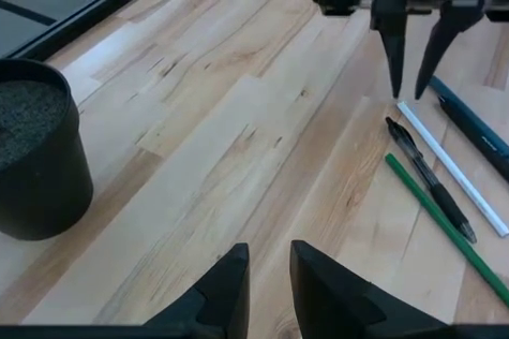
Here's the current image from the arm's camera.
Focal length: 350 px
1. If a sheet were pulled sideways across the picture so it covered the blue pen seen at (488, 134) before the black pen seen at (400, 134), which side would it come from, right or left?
Right
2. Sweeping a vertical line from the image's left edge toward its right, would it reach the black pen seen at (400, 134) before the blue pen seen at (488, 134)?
Yes
